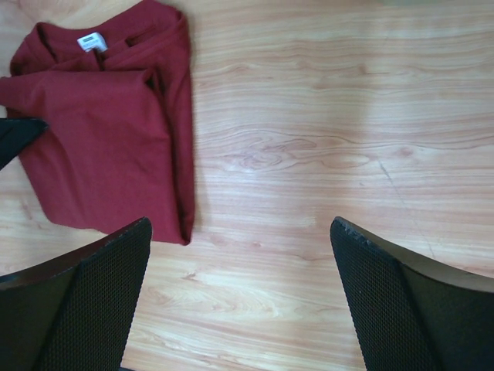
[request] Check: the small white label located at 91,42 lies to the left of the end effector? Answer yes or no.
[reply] Yes.
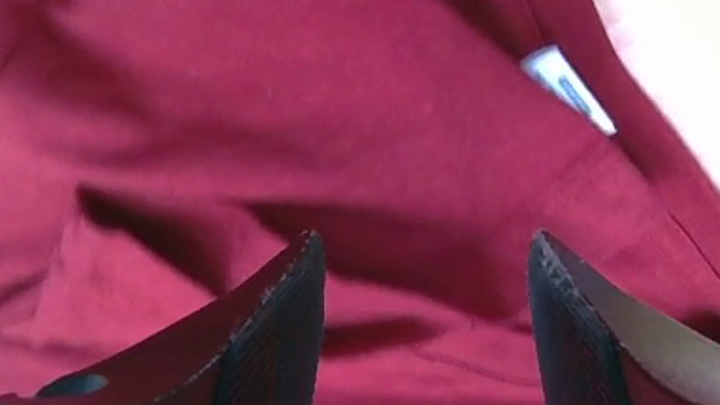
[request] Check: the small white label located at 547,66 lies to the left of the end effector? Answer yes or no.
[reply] No.
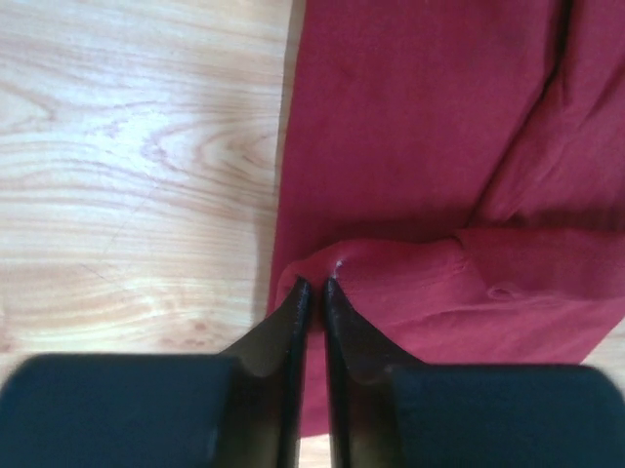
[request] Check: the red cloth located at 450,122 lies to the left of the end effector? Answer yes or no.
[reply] No.
